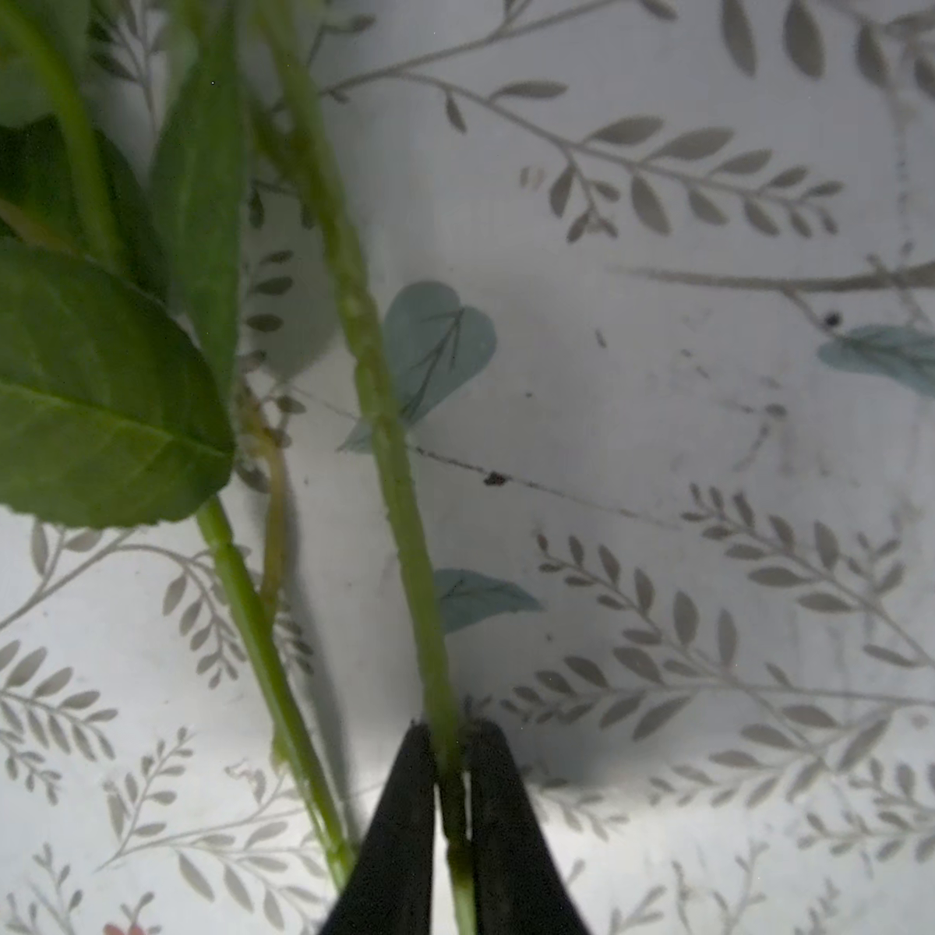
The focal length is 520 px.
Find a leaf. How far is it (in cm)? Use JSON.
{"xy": [439, 333], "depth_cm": 8.7}
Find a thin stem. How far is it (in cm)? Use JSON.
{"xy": [294, 742], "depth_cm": 9.7}
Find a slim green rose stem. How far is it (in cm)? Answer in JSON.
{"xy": [91, 189], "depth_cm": 8.6}
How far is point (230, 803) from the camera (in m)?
0.104
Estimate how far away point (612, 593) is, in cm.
8.9
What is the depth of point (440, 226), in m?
0.085
